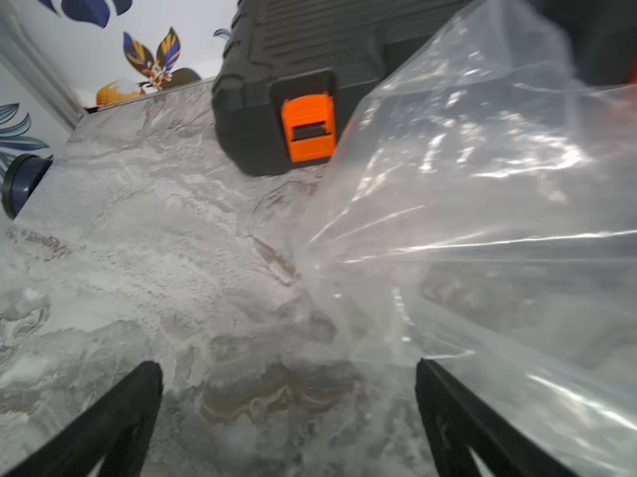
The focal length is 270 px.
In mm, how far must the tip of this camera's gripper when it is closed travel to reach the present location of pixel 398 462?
76

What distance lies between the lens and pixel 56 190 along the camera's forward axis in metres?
0.273

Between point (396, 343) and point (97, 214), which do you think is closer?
point (396, 343)

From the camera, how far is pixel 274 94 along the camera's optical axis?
0.179 metres

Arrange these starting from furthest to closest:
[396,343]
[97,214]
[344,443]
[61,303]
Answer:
[97,214] > [61,303] > [396,343] > [344,443]

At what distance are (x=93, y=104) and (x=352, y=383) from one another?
543 mm

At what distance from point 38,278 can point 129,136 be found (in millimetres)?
186

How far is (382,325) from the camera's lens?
0.537 feet

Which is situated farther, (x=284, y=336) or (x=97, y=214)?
(x=97, y=214)

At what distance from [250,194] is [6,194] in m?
0.300

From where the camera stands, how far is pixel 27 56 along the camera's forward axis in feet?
0.976

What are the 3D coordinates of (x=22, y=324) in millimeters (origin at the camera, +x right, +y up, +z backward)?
(-230, -63, -186)

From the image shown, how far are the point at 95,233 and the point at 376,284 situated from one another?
0.251m

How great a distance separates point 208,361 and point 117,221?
0.543 feet

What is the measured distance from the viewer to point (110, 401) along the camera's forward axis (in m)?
0.071

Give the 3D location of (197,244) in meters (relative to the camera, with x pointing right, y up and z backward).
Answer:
(-0.099, -0.004, -0.208)

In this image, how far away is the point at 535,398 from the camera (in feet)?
0.461

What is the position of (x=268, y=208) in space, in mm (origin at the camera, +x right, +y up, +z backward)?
(-43, 24, -220)

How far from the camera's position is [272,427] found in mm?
142

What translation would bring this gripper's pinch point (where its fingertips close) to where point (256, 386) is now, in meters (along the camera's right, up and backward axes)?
(-0.025, -0.032, -0.055)

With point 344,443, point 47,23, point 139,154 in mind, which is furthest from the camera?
point 47,23

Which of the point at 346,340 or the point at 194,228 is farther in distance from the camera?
the point at 194,228

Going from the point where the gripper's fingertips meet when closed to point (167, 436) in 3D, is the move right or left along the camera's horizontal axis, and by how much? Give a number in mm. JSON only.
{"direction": "left", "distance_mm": 72}

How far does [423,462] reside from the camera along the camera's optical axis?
131 mm

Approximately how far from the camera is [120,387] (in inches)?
2.98

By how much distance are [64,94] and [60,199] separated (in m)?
0.193

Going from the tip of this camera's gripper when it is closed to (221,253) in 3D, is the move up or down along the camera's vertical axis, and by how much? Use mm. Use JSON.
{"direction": "up", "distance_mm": 36}
